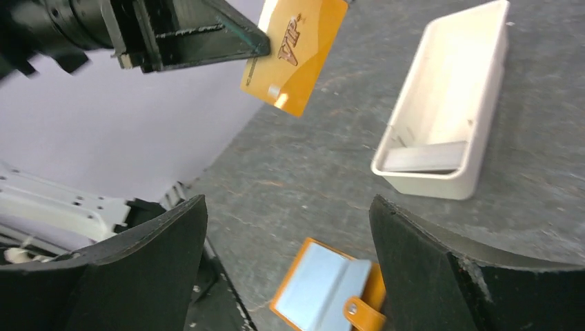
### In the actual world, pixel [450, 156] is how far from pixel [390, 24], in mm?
443 mm

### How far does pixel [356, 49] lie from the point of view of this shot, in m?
0.652 m

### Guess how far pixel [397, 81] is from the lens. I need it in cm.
50.3 cm

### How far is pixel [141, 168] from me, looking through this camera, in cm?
75.6 cm

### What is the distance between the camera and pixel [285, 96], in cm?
22.2 cm

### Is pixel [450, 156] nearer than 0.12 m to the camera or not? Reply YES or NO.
NO

